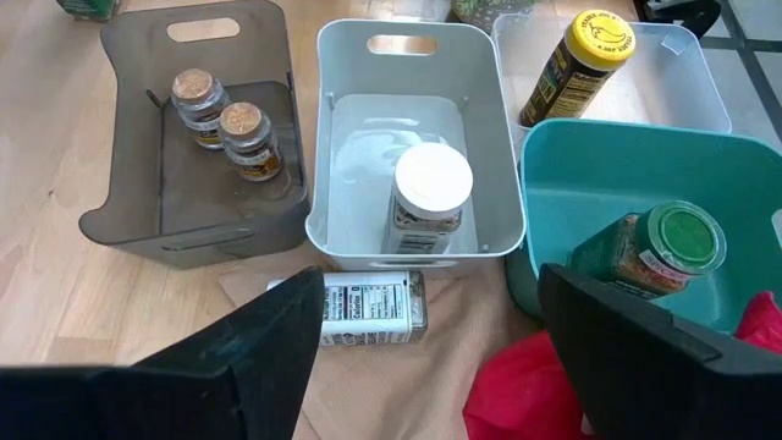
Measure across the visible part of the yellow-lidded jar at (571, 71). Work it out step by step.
Actual span ≈ 4.6 cm
Opposite edges: (550, 58), (600, 88)
Span in pixels = √((600 - 550)² + (88 - 58)²) = 58 px
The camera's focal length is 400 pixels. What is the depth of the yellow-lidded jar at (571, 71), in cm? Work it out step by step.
Depth = focal length · actual span / span in pixels = 400 · 4.6 / 58 = 31.7 cm
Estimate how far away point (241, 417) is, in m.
0.06
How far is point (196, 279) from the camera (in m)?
0.31
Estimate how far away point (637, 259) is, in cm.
23.5
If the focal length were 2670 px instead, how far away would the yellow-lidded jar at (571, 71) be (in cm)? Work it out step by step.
Depth = focal length · actual span / span in pixels = 2670 · 4.6 / 58 = 211.8 cm
